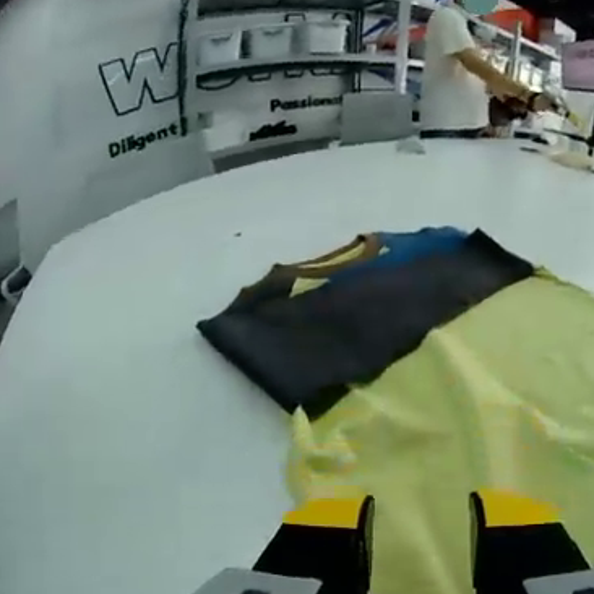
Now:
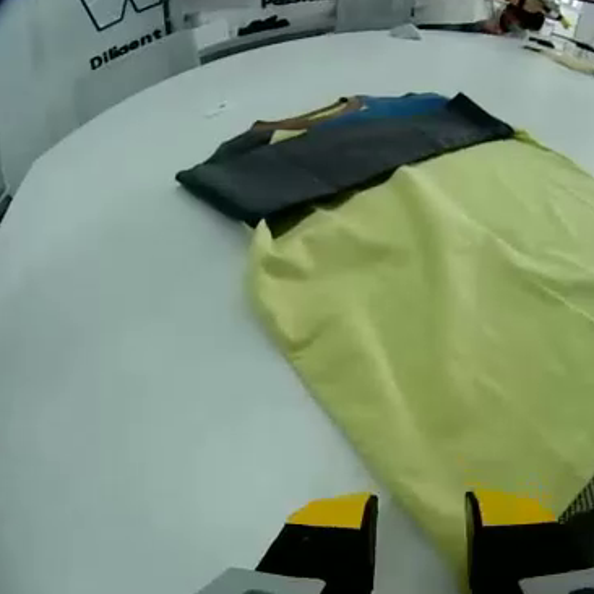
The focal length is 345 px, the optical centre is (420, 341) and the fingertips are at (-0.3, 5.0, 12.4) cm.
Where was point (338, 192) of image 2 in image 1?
[372, 371]
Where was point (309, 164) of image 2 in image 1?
[337, 331]
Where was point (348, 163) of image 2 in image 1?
[377, 330]
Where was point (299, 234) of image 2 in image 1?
[337, 424]
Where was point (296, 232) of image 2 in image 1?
[333, 420]
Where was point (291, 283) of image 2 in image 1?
[334, 478]
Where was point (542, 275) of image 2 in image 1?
[576, 441]
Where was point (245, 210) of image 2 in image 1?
[278, 396]
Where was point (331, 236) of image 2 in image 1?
[370, 424]
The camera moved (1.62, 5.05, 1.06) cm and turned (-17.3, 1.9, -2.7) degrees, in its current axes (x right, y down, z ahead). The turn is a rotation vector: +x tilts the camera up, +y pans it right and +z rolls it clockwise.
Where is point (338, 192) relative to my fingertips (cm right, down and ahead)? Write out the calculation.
Same point in image 1: (372, 371)
Lens distortion: too large to triangulate
Depth by eye ≈ 23.0 cm
Right of the camera ≈ -6.0 cm
Down from the camera ≈ -10.9 cm
Offset = (right, down, depth) - fingertips = (-6.0, -10.9, 23.0) - (-0.3, 5.0, 12.4) = (-5.7, -15.9, 10.6) cm
Between the fingers? no
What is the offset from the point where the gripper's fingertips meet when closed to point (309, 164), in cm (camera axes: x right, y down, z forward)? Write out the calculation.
Same point in image 1: (337, 331)
Lens distortion: too large to triangulate
Depth by eye ≈ 24.8 cm
Right of the camera ≈ -9.2 cm
Down from the camera ≈ -14.7 cm
Offset = (right, down, depth) - fingertips = (-9.2, -14.7, 24.8) - (-0.3, 5.0, 12.4) = (-8.9, -19.7, 12.4) cm
Between the fingers? no
